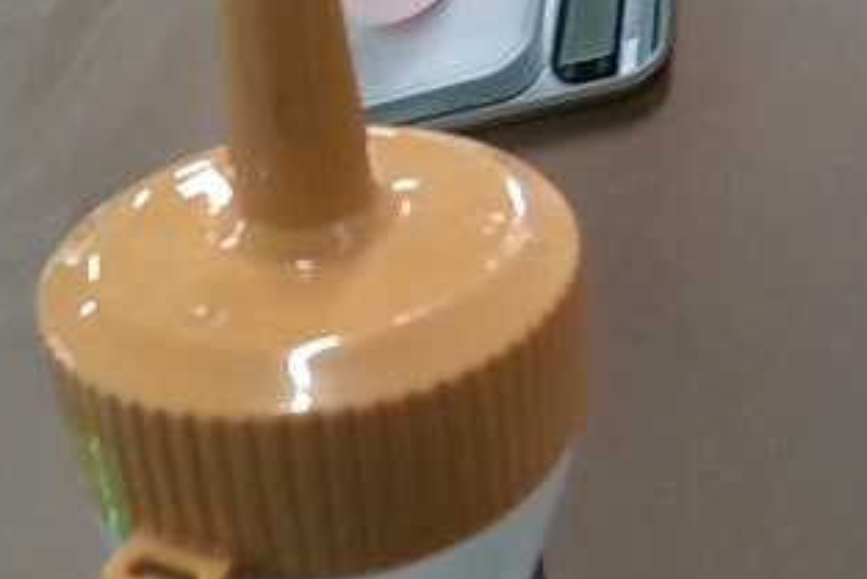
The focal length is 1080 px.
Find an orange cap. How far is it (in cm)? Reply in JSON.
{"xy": [317, 331], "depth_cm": 7.8}
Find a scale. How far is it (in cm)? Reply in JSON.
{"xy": [549, 20], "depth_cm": 46.6}
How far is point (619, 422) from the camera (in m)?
0.349
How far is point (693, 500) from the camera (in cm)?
32.0
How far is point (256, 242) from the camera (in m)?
0.088
